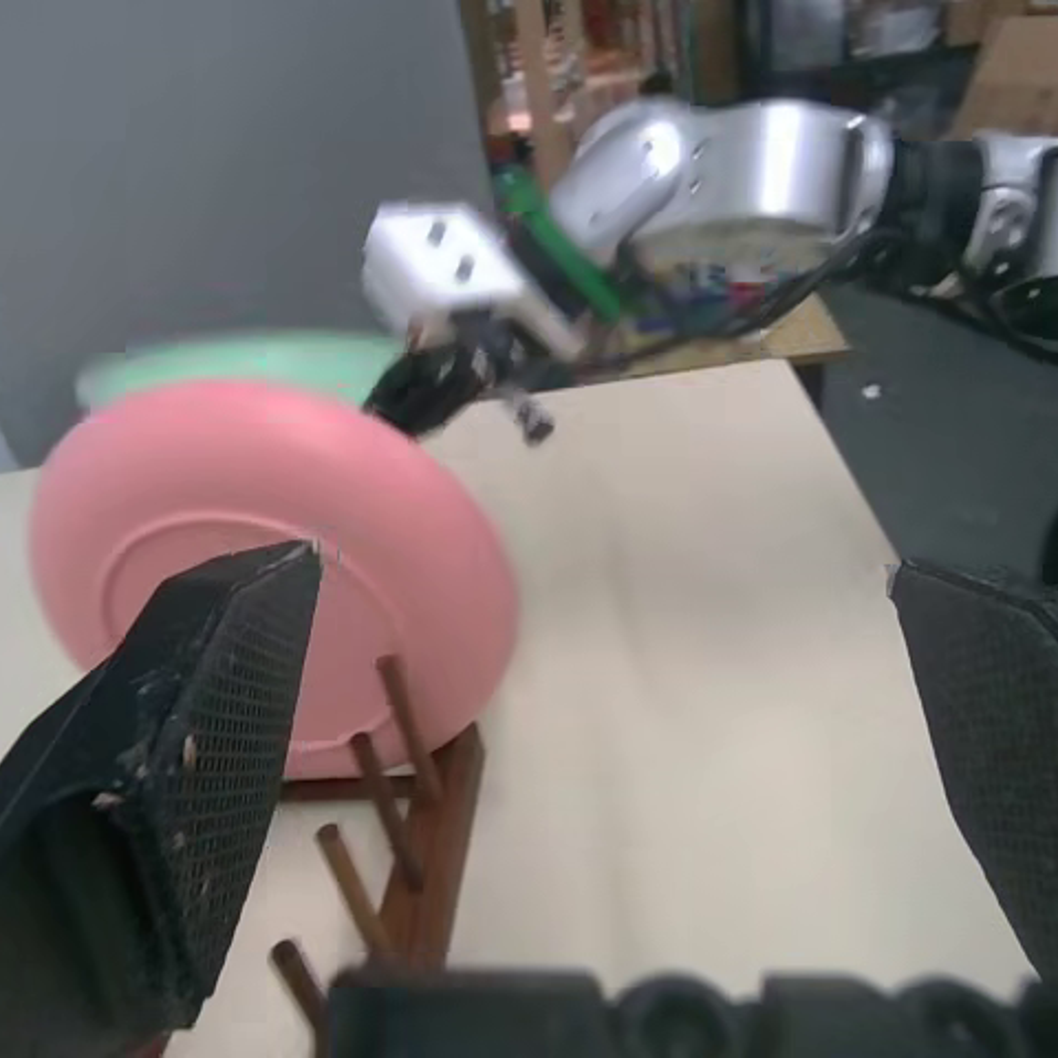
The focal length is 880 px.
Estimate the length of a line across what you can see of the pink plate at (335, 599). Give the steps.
True size ~ 16.3 cm
Endpoints: (55, 449), (494, 685)
Apparent size = sqrt((494 - 55)**2 + (685 - 449)**2) = 498 px
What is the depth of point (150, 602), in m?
0.079
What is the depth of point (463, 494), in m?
0.293
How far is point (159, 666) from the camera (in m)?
0.069
